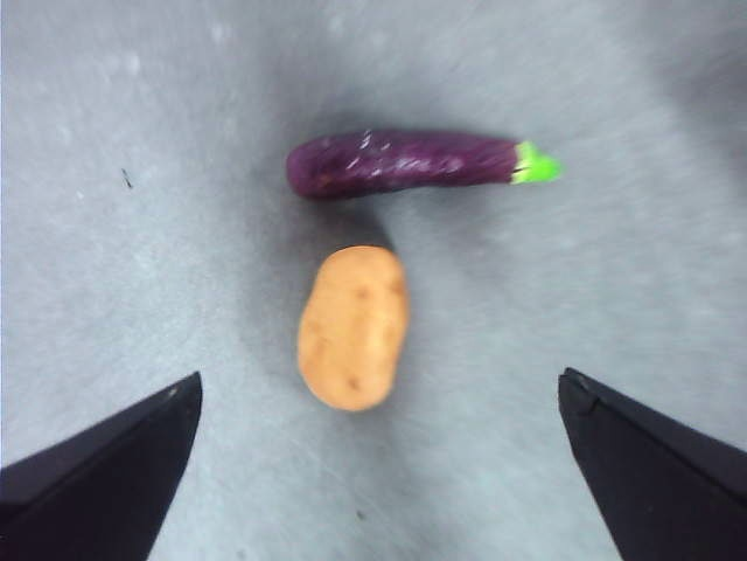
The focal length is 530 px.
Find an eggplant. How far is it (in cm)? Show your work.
Position in the image: (409, 161)
Endpoints: (286, 170), (536, 148)
Size in pixels = sqrt((536 - 286)**2 + (170 - 148)**2) = 251 px
True size ~ 15.6 cm
Depth = focal length * true size / size in pixels = 530 * 15.6 / 251 = 32.9 cm
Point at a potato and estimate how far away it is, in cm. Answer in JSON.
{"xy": [353, 326], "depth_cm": 28.1}
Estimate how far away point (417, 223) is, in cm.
34.5
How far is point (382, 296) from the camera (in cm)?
28.7
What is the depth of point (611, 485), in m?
0.110
